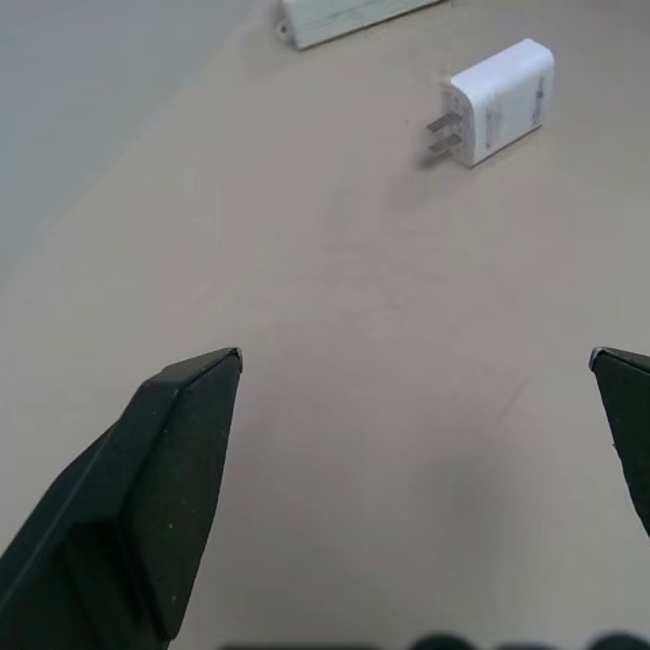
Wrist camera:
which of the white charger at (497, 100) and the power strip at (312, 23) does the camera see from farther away The power strip is further.
